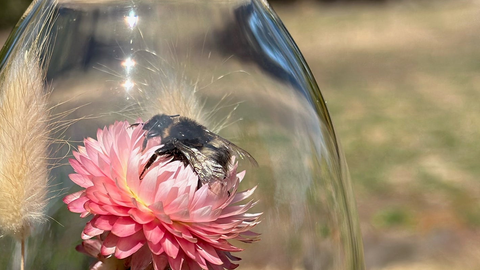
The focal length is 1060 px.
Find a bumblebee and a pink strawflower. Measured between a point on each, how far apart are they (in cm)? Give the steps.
Bumblebee: pixel (192, 146), depth: about 19.6 cm
Pink strawflower: pixel (157, 206), depth: about 18.5 cm
Gap across the image: about 1.3 cm
Depth gap = 19.6 - 18.5 = 1.1 cm
Straight-line distance = sqrt(gap across the image^2 + depth gap^2) = sqrt(1.3^2 + 1.1^2) = 1.7 cm
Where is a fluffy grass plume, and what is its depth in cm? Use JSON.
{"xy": [18, 150], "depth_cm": 20.6}
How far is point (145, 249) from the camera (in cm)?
19.1
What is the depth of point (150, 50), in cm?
20.7
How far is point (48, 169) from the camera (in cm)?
20.6
